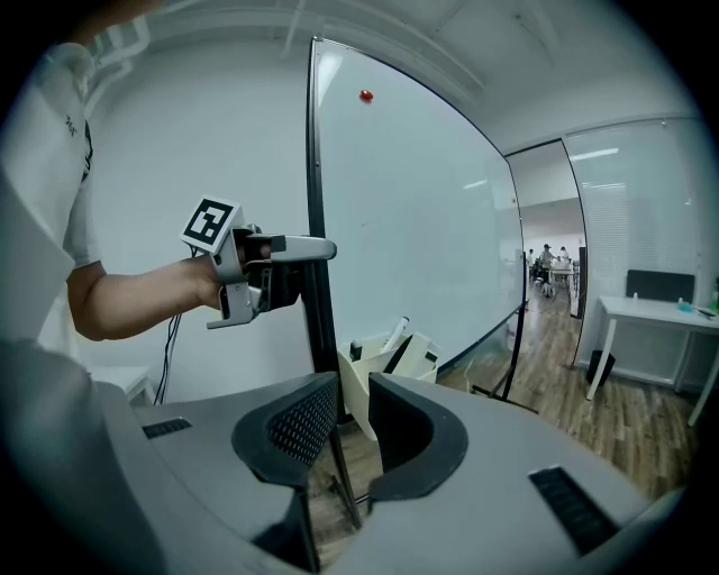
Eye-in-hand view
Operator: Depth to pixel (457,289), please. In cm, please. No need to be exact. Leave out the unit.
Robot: 43
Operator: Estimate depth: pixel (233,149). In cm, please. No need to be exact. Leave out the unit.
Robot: 69
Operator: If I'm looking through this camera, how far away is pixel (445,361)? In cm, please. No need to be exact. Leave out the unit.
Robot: 43
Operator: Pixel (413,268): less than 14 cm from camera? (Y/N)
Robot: N
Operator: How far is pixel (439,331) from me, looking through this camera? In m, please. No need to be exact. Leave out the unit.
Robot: 0.40
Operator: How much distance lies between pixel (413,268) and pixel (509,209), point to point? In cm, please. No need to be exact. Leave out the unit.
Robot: 83
